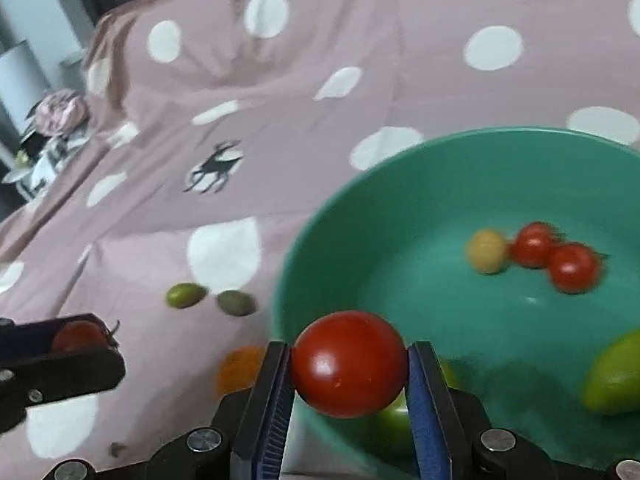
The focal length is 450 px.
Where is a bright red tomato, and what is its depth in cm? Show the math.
Position in the image: (348, 373)
Edges: (290, 364), (407, 364)
Size in pixels = 407 - 290 = 117 px
True size: about 3.0 cm
Depth = focal length * true size / size in pixels = 450 * 3.0 / 117 = 11.5 cm
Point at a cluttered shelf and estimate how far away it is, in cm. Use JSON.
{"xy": [51, 132], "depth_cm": 75.5}
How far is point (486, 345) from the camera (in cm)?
24.0
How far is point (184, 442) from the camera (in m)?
0.077
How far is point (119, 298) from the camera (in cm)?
36.6
